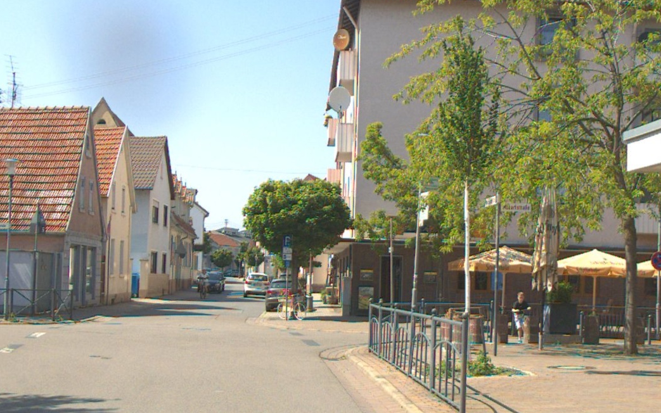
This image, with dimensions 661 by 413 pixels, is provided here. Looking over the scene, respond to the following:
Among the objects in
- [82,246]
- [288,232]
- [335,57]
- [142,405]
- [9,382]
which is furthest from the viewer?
[335,57]

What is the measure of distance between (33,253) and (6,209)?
5.99 meters

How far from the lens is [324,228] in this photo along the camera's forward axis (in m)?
37.6

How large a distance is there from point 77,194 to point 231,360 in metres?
22.1

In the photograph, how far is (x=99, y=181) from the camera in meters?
42.4

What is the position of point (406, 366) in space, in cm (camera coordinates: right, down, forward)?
(121, 242, 1614)

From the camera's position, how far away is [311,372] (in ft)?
53.6

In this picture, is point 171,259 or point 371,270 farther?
point 171,259

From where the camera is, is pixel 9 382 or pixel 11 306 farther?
pixel 11 306

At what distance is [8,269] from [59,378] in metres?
18.9

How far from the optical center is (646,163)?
1248 cm

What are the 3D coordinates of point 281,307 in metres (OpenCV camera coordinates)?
(-1.90, 3.68, 38.90)

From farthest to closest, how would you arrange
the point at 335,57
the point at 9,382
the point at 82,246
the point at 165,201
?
the point at 165,201
the point at 335,57
the point at 82,246
the point at 9,382

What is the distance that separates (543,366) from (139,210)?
43.3 meters

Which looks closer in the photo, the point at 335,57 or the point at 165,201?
the point at 335,57

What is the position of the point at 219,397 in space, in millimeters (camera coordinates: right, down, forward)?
(-1372, 2254, 12564)

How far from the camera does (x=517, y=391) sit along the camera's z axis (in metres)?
12.7

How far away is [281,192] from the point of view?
37.9m

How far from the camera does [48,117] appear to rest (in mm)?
40866

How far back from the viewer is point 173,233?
68334mm

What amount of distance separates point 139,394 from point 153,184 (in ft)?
146

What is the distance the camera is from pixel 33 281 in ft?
108

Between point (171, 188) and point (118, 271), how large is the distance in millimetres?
18098
